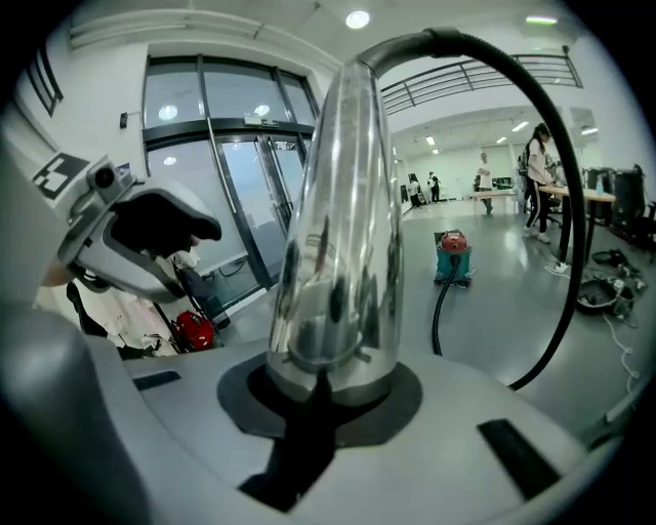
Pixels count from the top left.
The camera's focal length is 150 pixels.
point 407,238 depth from viewpoint:
279 cm
point 249,136 distance to camera:
203 cm
point 262,328/point 254,292 farther from lens:
Point 254,292
point 270,220 distance from lens:
246 cm
point 270,281 depth estimate:
243 cm
point 221,160 z distance from camera:
181 cm
point 254,292 / point 262,328 distance:
87 cm
